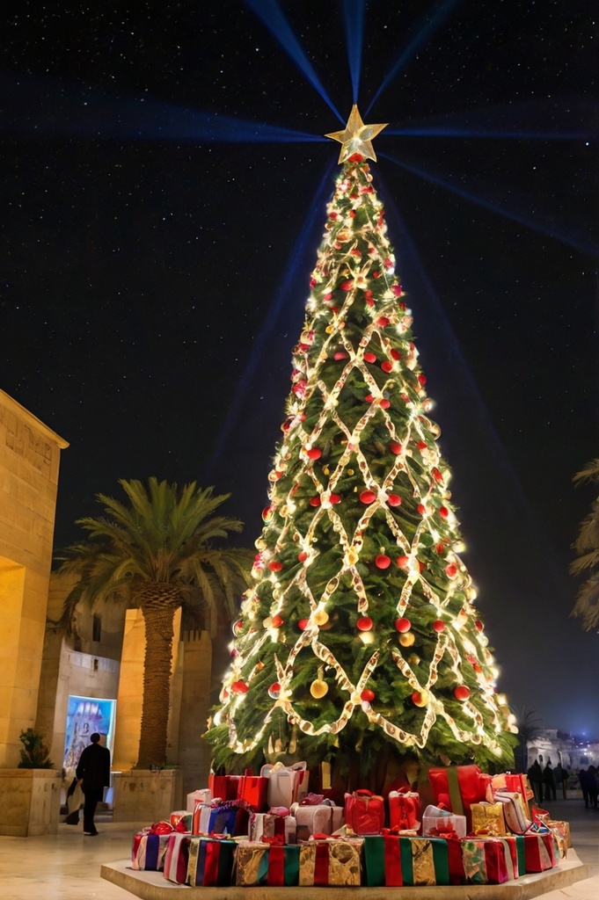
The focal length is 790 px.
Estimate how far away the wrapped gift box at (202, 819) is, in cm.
660.5
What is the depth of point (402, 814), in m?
6.273
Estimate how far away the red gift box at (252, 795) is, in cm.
661.3
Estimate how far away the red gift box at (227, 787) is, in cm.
696.1
